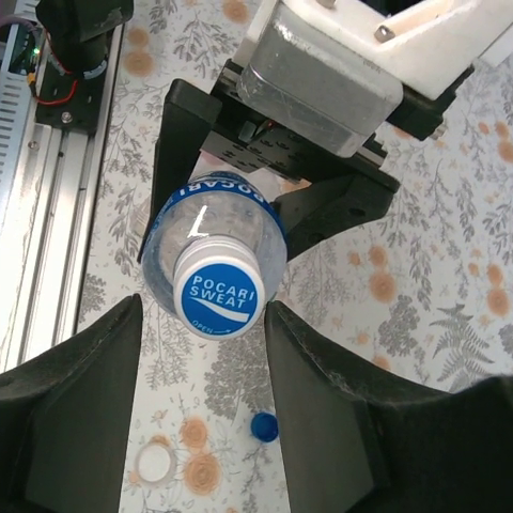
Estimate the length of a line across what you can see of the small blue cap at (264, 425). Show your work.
Real size ≈ 3.3 cm
Edges: (264, 412), (264, 442)
Apparent size = 442 - 412 = 30 px
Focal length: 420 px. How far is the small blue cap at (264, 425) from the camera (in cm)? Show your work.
Distance = focal length * real size / apparent size = 420 * 3.3 / 30 = 46.2 cm
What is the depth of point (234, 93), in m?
0.176
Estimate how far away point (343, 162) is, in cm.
17.6
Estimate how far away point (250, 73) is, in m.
0.117
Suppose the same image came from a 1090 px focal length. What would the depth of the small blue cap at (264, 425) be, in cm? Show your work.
Distance = focal length * real size / apparent size = 1090 * 3.3 / 30 = 119.9 cm
